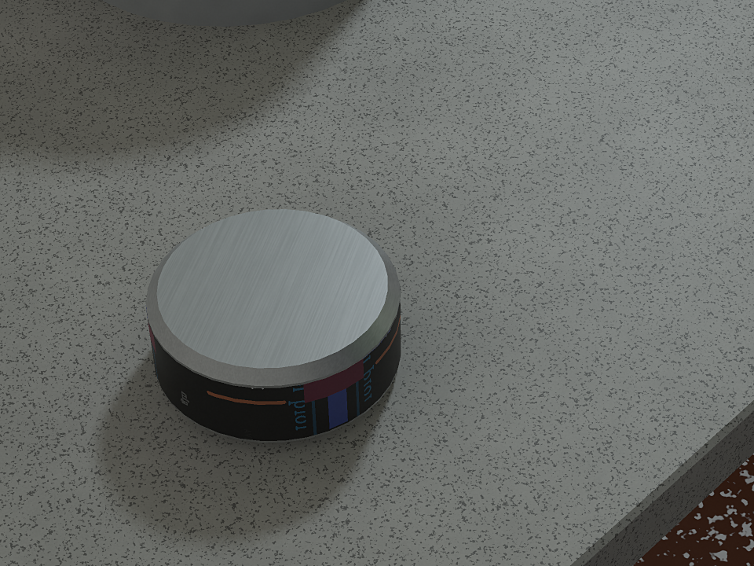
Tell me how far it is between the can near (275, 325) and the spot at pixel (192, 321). roughly 2.7 cm
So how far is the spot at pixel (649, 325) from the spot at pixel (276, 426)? roughly 14.0 cm
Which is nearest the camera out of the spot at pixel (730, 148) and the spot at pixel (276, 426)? the spot at pixel (276, 426)
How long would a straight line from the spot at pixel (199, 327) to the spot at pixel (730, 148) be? roughly 23.7 cm
